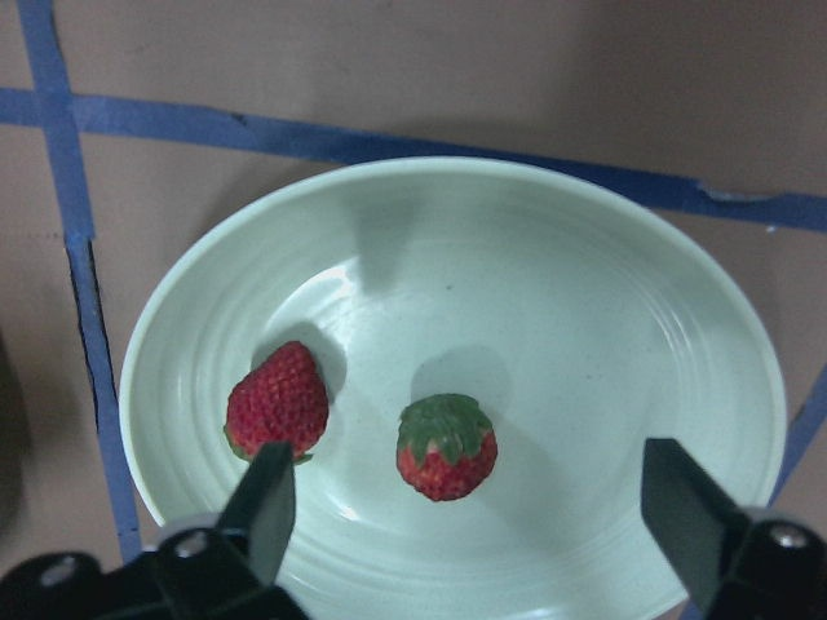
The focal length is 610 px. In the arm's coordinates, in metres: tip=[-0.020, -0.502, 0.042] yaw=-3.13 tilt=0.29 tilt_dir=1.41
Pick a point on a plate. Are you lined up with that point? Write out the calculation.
Plate: pixel (509, 284)
Where the gripper would land: (467, 379)
Offset right in the picture ≈ 0.011 m
Offset up in the picture ≈ 0.034 m
Picture right, in the arm's axes = (cos(yaw), sin(yaw)) = (cos(-3.13), sin(-3.13)) = (-1.000, -0.012)
Picture up, in the arm's axes = (-sin(yaw), cos(yaw)) = (0.012, -1.000)
Move = offset right * picture right + offset up * picture up = 0.011 * (-1.000, -0.012) + 0.034 * (0.012, -1.000) = (-0.011, -0.034) m
New position = tip + move = (-0.020, -0.502) + (-0.011, -0.034) = (-0.031, -0.536) m
Distance to move = sqrt((-0.011)^2 + (-0.034)^2) = 0.036 m
Lined up (within 0.02 m)? 0.036 >= 0.02, so no
